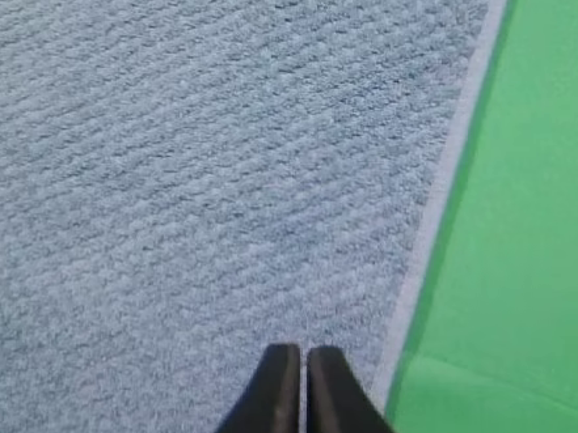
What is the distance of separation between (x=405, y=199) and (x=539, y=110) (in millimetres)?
64

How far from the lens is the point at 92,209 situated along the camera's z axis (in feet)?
0.914

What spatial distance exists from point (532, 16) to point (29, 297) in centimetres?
23.9

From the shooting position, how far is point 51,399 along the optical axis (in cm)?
26.8

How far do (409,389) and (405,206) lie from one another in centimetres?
7.1

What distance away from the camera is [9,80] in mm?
298

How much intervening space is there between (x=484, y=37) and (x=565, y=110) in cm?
4.4

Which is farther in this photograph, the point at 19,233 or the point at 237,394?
the point at 19,233

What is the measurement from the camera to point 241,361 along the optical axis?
25.7cm

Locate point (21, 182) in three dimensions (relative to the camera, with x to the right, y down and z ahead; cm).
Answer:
(-11.7, -1.5, 28.7)

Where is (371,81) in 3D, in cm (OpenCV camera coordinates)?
(3.4, -5.6, 26.7)

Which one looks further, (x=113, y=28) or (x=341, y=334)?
(x=113, y=28)

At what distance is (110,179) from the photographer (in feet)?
0.917

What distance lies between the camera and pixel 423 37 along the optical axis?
0.876 ft

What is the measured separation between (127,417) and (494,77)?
7.92 inches

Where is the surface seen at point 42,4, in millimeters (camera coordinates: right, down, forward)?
(-114, -99, 302)

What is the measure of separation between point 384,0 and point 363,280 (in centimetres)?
12.0

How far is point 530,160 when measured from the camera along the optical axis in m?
0.253

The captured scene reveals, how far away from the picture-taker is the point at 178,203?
273 millimetres

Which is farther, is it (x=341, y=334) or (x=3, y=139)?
(x=3, y=139)

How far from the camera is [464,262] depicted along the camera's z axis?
0.251 meters
